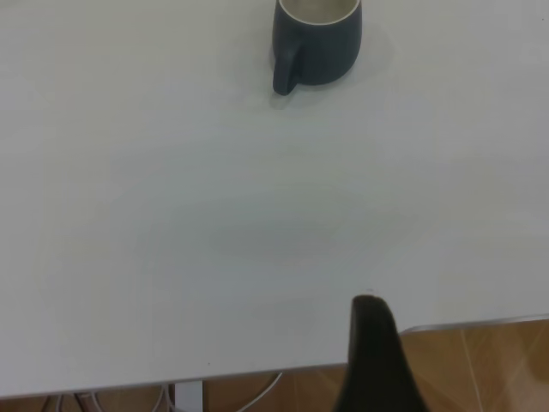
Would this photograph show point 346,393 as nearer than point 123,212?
Yes

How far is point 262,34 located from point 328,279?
279 millimetres

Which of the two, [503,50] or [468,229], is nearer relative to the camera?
[468,229]

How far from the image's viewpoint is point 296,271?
0.462 meters

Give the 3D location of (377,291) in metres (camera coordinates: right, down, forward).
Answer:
(0.083, 0.068, 0.452)

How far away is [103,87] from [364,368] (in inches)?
20.20

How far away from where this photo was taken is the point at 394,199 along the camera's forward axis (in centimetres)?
48.6

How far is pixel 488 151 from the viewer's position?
50.3 centimetres

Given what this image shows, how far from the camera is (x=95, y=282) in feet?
1.519

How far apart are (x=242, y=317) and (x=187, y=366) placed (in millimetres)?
59

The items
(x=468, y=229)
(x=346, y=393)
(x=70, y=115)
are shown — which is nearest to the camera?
(x=346, y=393)

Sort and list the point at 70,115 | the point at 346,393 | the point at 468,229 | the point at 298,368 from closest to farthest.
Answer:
the point at 346,393, the point at 298,368, the point at 468,229, the point at 70,115

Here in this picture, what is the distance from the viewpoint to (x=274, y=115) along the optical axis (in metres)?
0.526

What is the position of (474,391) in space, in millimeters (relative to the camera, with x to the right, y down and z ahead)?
(441, 408, 1204)

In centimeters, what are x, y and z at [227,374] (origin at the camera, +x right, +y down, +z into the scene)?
(-4.3, 13.3, 43.2)

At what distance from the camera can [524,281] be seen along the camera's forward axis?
452 millimetres

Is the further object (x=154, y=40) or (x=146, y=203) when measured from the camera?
(x=154, y=40)

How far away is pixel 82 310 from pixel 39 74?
263mm

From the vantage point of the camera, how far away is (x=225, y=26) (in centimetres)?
57.4

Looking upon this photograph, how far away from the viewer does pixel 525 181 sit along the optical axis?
0.490m

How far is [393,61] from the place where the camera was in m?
0.548

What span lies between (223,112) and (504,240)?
0.291m

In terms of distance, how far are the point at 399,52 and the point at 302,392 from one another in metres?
0.810
